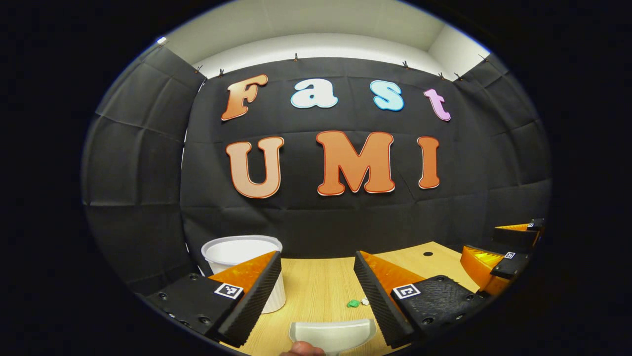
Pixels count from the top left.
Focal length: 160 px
For this image, determine the depth of the point at [366, 134]. (Unit: centimetres)
=> 65.1
For this image, determine the depth of the point at [384, 189]. (Unit: centimetres)
=> 63.0
For this image, determine the depth of the point at [397, 243]. (Unit: centimetres)
=> 62.6
For this image, determine the depth of the point at [362, 279]. (Unit: centimetres)
=> 9.5
For this image, determine the depth of the point at [439, 170]. (Unit: centimetres)
=> 64.3
For this image, determine the depth of the point at [308, 141]. (Unit: centimetres)
=> 64.7
Is the point at [383, 238] out past 40 centimetres from the camera? (Y/N)
=> Y
Estimate the true distance between the point at [308, 141] and the point at [366, 134]. (Unit: centimetres)
=> 26.0
